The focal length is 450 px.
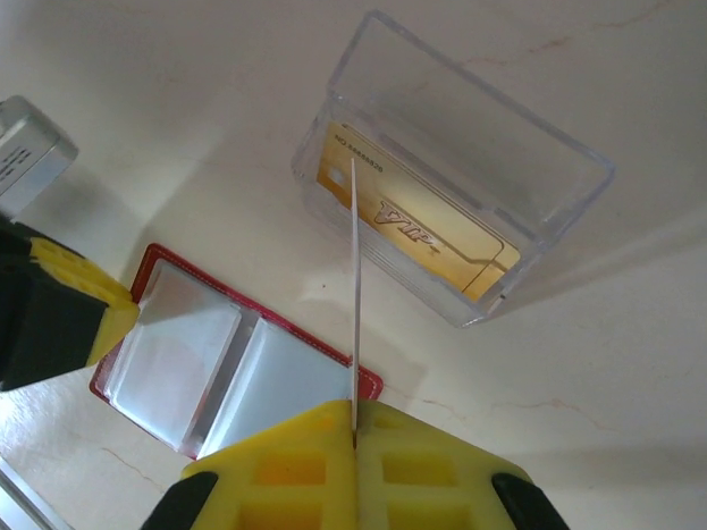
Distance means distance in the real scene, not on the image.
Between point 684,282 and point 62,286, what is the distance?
279mm

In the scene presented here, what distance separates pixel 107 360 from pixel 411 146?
0.218 meters

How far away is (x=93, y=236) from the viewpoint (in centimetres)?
27.1

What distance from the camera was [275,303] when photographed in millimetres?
243

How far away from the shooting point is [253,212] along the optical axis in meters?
0.242

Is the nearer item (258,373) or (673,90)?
(673,90)

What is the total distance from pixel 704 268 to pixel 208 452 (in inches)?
10.29

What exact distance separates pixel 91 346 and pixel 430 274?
0.560 ft

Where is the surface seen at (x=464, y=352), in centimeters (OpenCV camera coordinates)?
(5.4, 4.3, 21.8)

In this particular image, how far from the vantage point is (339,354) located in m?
0.234

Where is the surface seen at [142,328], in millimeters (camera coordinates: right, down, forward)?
(-123, 37, 257)

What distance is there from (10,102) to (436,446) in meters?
0.206

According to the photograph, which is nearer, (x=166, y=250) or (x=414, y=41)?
(x=414, y=41)

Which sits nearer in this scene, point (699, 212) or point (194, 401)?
point (699, 212)

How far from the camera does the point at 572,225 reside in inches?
7.96

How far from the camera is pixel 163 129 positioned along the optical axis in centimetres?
25.4

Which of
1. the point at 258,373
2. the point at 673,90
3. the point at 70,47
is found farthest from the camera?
the point at 70,47

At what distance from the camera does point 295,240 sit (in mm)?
237

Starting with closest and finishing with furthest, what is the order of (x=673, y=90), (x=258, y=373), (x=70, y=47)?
(x=673, y=90), (x=258, y=373), (x=70, y=47)

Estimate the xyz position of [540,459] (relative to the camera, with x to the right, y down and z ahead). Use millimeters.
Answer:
(89, 92, 212)

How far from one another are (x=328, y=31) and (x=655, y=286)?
7.73 inches

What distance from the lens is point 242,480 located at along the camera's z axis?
61 mm

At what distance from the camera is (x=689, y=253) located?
191mm
